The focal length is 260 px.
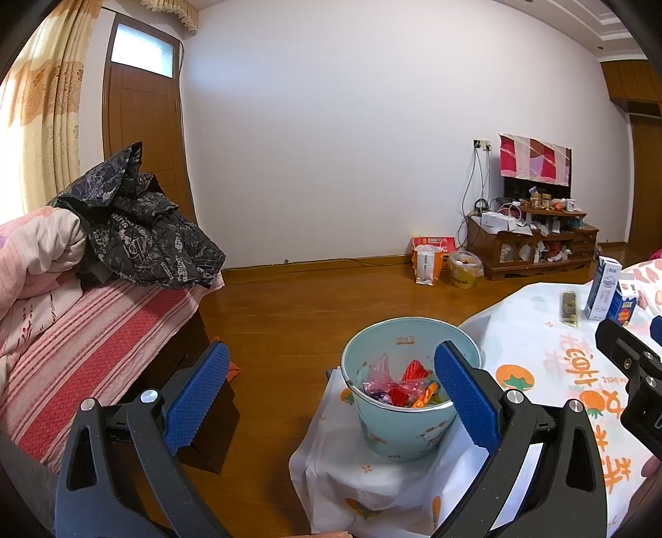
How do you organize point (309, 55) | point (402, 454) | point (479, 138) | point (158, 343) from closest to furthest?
point (402, 454)
point (158, 343)
point (309, 55)
point (479, 138)

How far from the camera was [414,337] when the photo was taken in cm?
47.1

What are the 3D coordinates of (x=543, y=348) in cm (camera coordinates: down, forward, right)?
(12.6, 30.1, 35.1)

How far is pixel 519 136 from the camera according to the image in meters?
1.46

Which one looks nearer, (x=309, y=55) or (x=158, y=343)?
(x=158, y=343)

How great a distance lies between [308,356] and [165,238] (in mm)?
972

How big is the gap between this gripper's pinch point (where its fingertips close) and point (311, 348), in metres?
1.25

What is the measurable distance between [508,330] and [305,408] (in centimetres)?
86.9

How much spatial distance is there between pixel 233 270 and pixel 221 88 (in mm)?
1679

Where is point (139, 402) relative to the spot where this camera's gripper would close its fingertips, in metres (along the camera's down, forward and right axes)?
(0.008, -0.073, -0.062)

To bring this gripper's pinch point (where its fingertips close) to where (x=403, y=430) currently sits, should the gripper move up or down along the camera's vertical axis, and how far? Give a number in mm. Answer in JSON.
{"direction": "down", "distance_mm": 194}

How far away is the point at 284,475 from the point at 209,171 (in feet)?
7.22

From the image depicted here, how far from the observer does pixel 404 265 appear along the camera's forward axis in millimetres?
2117

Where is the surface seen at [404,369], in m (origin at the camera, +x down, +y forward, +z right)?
(0.199, 0.483, 0.150)

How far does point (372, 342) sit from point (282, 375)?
830 millimetres

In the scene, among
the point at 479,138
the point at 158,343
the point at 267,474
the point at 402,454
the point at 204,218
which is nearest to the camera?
the point at 402,454

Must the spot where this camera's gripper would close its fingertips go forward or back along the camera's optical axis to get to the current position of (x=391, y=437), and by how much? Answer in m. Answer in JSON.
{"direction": "forward", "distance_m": 0.202}

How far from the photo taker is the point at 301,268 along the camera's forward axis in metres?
2.23

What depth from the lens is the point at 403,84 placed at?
155.7cm

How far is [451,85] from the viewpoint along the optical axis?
4.949ft

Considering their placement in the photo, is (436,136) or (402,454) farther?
(436,136)

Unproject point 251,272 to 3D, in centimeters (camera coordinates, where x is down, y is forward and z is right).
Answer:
(0.2, 226.0, -73.3)

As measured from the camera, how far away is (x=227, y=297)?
1.92 meters

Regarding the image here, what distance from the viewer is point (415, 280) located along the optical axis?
185.5 centimetres

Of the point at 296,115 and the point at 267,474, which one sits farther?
the point at 296,115

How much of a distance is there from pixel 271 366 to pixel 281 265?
1185 mm

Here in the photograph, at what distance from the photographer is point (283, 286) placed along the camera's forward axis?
2.01 meters
